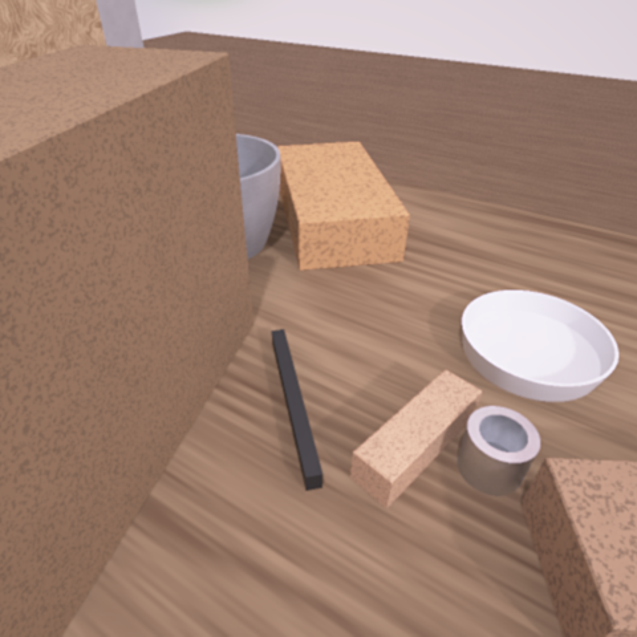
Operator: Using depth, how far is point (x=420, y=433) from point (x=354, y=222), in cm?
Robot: 17.7
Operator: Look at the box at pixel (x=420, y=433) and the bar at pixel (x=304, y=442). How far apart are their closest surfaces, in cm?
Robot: 1.4
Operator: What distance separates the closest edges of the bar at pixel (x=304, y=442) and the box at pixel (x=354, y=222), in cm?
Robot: 8.2
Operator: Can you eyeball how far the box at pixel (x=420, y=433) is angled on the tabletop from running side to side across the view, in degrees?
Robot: 46
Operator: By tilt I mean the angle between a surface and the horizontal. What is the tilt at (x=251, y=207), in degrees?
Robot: 83
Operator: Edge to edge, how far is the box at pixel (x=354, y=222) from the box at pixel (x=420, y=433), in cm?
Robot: 13.8
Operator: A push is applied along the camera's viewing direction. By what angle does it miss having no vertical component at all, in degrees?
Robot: 39
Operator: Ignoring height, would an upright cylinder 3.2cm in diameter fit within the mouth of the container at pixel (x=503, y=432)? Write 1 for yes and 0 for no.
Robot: 0
